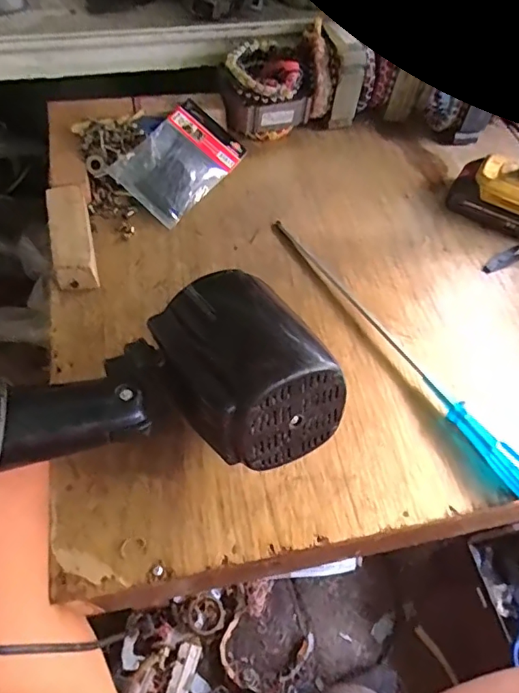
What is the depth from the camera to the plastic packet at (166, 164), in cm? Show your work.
Edge pixels: (138, 202), (218, 124)
Real size across the line of sight ≈ 14.0 cm
Size in the image = sqrt((218 - 138)^2 + (202 - 124)^2) = 112 px
Focal length ≈ 510 px
Depth = focal length * real size / size in the image = 510 * 14.0 / 112 = 63.8 cm
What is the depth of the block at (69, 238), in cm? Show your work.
Edge pixels: (62, 186), (78, 290)
Real size across the line of sight ≈ 11.4 cm
Size in the image = sqrt((78 - 62)^2 + (290 - 186)^2) = 105 px
Depth = focal length * real size / size in the image = 510 * 11.4 / 105 = 55.4 cm
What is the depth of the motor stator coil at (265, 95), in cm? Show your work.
Edge pixels: (266, 39), (266, 140)
Real size across the line of sight ≈ 13.5 cm
Size in the image = 140 - 39 = 101 px
Depth = focal length * real size / size in the image = 510 * 13.5 / 101 = 68.2 cm
